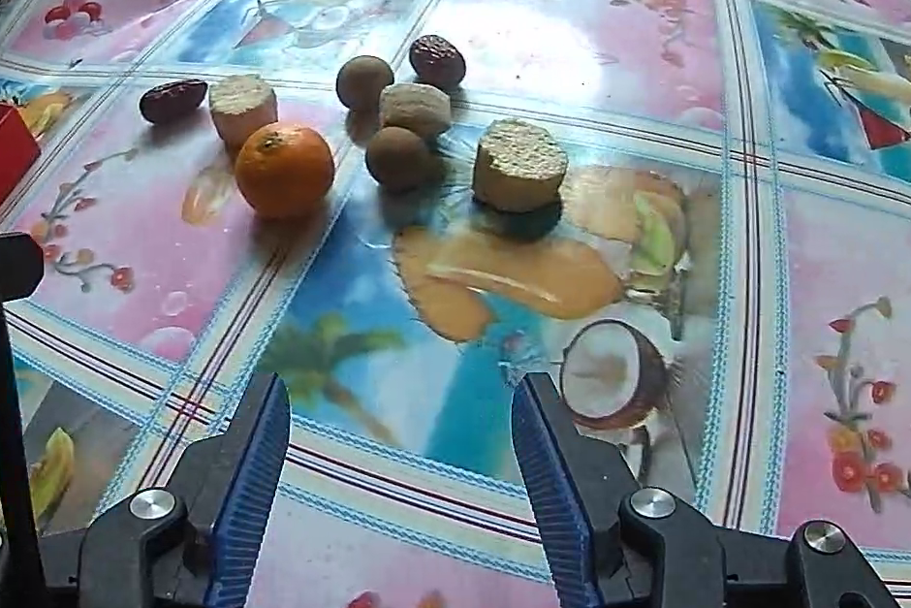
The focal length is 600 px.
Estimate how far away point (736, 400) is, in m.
0.141
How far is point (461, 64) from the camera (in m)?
0.229
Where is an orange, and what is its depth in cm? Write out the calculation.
Position in the image: (287, 160)
Edges: (249, 204), (319, 134)
Apparent span = sqrt((319 - 249)^2 + (204 - 134)^2) = 99 px
Real span: about 3.3 cm
Distance = focal length * real span / apparent span = 600 * 3.3 / 99 = 20.0 cm
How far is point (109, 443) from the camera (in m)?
0.160
